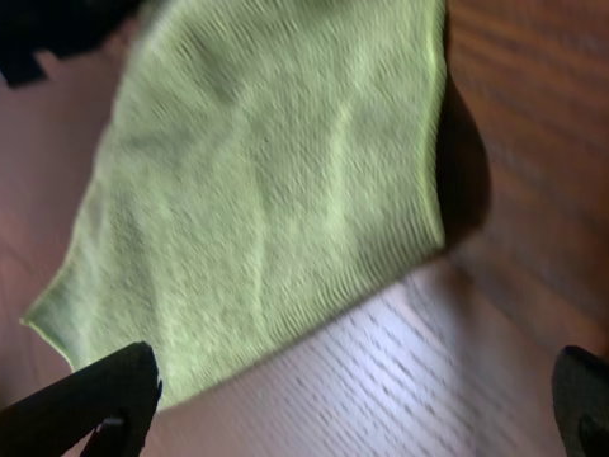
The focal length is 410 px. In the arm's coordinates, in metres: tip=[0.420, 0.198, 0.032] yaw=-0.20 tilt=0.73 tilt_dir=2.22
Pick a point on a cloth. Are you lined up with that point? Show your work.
Cloth: pixel (259, 211)
Going straight down, the gripper lands at: (423, 341)
Gap right in the picture ≈ -0.071 m
Gap up in the picture ≈ 0.043 m
Picture right, in the arm's axes = (cos(yaw), sin(yaw)) = (cos(-0.20), sin(-0.20)) = (0.980, -0.199)
Picture up, in the arm's axes = (-sin(yaw), cos(yaw)) = (0.199, 0.980)
Move = gap right × picture right + gap up × picture up = -0.071 × (0.980, -0.199) + 0.043 × (0.199, 0.980) = (-0.061, 0.056) m
Goal = tip + move = (0.420, 0.198) + (-0.061, 0.056) = (0.359, 0.254) m
Distance to move = √((-0.061)² + 0.056²) = 0.083 m
Lined up (within 0.02 m)? 0.083 ≥ 0.02, so no
